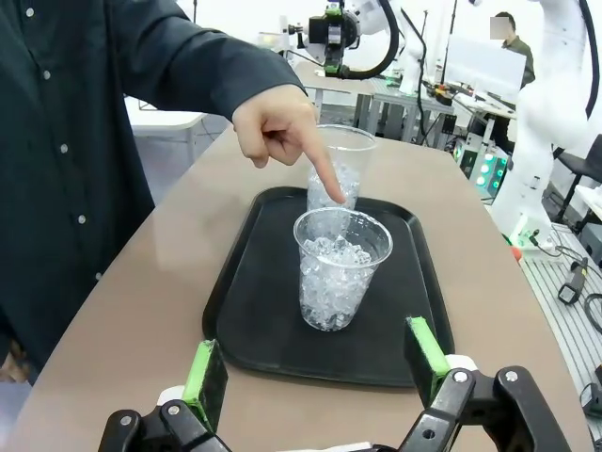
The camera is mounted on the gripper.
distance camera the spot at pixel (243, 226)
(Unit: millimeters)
Approximately 459mm

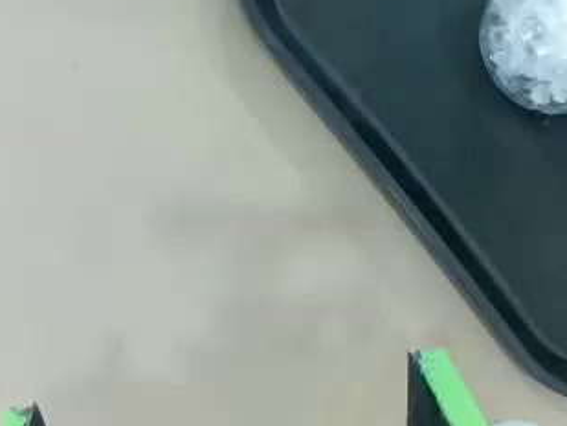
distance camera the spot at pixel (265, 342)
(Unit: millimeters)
Approximately 251mm

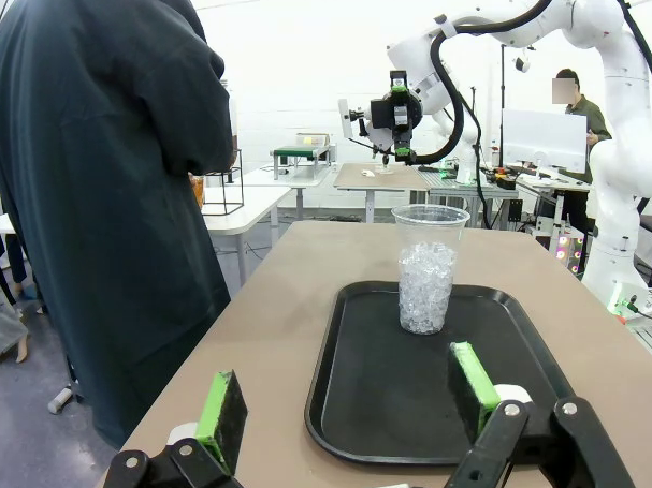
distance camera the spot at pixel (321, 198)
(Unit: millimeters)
Approximately 4045mm

